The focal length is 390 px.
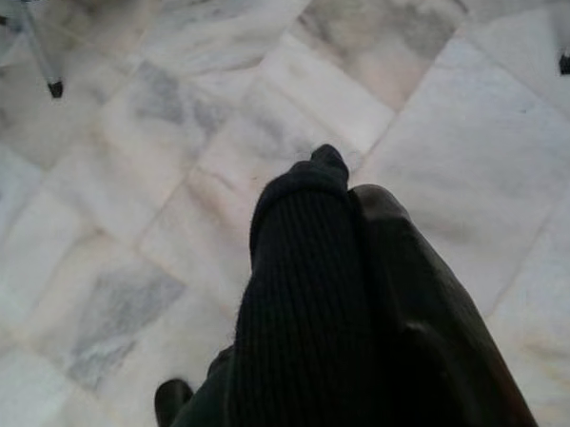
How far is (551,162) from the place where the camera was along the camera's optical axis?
2.401ft

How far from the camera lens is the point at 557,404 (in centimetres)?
63.1

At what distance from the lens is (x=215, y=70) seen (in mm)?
867

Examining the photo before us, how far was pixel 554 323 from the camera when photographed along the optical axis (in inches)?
25.85

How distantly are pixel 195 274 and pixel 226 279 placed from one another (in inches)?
2.45

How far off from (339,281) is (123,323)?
2.470ft

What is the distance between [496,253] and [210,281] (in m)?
0.52

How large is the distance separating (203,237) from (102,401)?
34.0 centimetres

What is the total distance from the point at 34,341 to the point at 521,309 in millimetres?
887

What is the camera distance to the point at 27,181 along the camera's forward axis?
843mm

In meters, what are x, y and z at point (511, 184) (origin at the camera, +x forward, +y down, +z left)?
(0.726, -0.055, -0.424)

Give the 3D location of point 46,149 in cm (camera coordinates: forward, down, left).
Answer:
(86.0, -14.3, 53.8)

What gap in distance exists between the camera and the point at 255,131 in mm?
808

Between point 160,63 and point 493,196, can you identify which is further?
point 160,63

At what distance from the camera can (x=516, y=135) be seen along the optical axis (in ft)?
2.47

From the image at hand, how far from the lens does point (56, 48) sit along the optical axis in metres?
0.94

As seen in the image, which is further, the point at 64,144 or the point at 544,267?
the point at 64,144

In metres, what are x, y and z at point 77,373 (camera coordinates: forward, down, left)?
(0.704, 0.293, 0.381)

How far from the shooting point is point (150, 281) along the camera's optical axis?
73.5 cm

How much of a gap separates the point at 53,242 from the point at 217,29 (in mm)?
597
